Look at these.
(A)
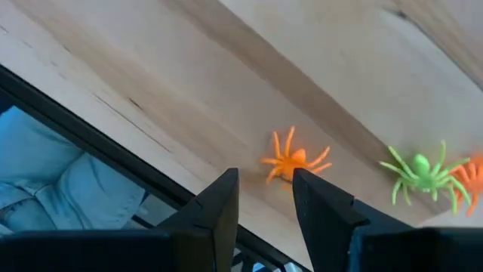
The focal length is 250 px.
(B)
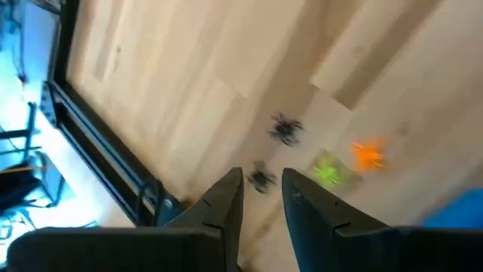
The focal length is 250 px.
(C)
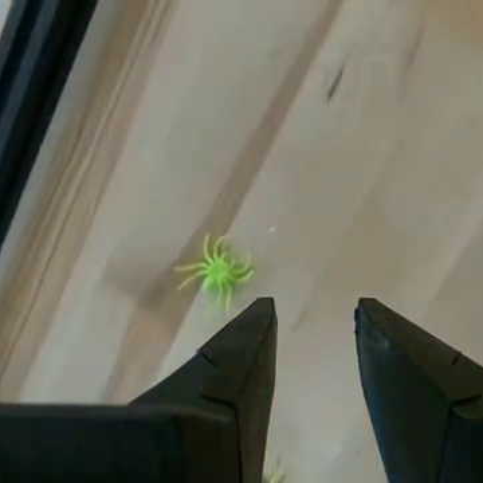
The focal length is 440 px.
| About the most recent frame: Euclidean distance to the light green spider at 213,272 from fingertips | 8.8 centimeters |
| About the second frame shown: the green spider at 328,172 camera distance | 21.8 centimeters |
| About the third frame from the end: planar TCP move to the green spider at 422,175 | Right: 6.8 centimeters, up: 0.1 centimeters |
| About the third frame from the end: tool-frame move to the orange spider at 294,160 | Right: 1.2 centimeters, up: 0.3 centimeters, forward: 1.1 centimeters |
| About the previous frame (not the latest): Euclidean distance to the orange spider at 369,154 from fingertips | 13.0 centimeters |
